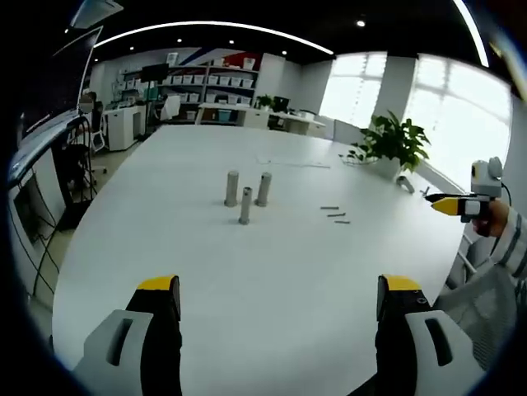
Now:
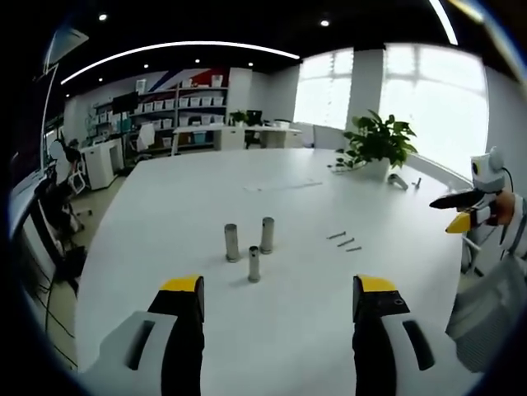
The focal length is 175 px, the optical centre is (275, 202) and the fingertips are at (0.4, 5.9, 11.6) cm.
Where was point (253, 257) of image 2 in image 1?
[245, 197]
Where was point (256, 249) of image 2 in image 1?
[250, 191]
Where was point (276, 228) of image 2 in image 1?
[272, 185]
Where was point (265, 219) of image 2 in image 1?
[264, 174]
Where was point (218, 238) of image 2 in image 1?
[221, 188]
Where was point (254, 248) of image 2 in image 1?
[248, 189]
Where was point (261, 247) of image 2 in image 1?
[257, 200]
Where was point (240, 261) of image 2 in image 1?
[235, 206]
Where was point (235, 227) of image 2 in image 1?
[238, 175]
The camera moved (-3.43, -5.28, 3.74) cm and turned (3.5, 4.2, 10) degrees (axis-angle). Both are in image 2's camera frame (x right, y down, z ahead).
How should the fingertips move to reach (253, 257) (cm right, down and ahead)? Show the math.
Match in image 1: (245, 197)
Lens distortion: small
Without the rotation = (245, 197) rotated by (-3.5, -4.2, -10) degrees = (232, 214)
Parallax in y = 214 - 257 = -43 px
Pixels from centre = 214 - 202 = 12 px
Depth = (focal length · move down - pixels from centre · move ahead) / parallax = (175 · (-5.28) - 12 · 3.74) / (-43) = (-924 - 44.88) / (-43) = -968.88 / (-43) = 22.5 cm
Right of the camera ≈ -3.0 cm
Down from the camera ≈ 7.4 cm
Offset = (right, down, depth) - fingertips = (-3.0, 7.4, 22.5) - (0.4, 5.9, 11.6) = (-3.4, 1.5, 10.9) cm
Would the fingertips close on that exact spot? no
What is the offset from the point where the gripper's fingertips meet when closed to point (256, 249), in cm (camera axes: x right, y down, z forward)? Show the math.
Match in image 1: (250, 191)
Lens distortion: small
Without the rotation = (250, 191) rotated by (-3.5, -4.2, -10) degrees = (236, 207)
Parallax in y = 207 - 249 = -42 px
Pixels from centre = 207 - 202 = 5 px
Depth = (focal length · move down - pixels from centre · move ahead) / parallax = (175 · (-5.28) - 5 · 3.74) / (-42) = (-924 - 18.7) / (-42) = -942.7 / (-42) = 22.4 cm
Right of the camera ≈ -2.5 cm
Down from the camera ≈ 6.3 cm
Offset = (right, down, depth) - fingertips = (-2.5, 6.3, 22.4) - (0.4, 5.9, 11.6) = (-2.9, 0.4, 10.8) cm
Would the fingertips close on that exact spot? no
